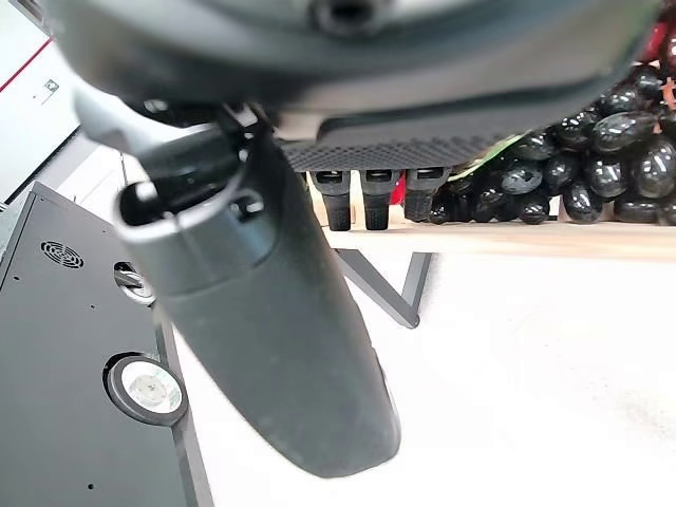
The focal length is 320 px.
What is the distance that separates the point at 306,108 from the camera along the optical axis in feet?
0.160

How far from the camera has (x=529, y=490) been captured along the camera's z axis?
38.5cm

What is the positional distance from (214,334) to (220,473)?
2.325ft

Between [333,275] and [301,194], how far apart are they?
0.019m

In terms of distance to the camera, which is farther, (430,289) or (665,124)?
(430,289)

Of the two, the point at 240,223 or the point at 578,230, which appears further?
the point at 578,230

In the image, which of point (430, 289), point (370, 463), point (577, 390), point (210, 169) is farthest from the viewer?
point (430, 289)

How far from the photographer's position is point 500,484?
0.401m

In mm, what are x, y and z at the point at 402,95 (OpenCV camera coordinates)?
(9, -24, 46)

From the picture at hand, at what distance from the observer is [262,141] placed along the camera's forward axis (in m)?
0.055

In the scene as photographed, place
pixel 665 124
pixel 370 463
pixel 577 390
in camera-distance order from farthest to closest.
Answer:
1. pixel 577 390
2. pixel 665 124
3. pixel 370 463

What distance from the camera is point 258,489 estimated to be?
56.2cm

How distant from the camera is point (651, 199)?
0.169 m

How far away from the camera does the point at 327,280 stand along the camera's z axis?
2.71 inches

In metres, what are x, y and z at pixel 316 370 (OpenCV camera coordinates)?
(-0.005, 0.024, 0.071)

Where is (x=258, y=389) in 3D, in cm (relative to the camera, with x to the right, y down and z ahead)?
(-1.7, 2.7, 6.8)

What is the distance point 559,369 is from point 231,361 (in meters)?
0.496

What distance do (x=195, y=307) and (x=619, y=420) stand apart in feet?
1.669

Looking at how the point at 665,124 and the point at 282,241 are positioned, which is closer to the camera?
the point at 282,241

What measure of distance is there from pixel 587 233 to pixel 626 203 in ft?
0.137

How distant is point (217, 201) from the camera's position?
5.1cm

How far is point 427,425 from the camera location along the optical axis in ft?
1.560

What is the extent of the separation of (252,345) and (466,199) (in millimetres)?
182
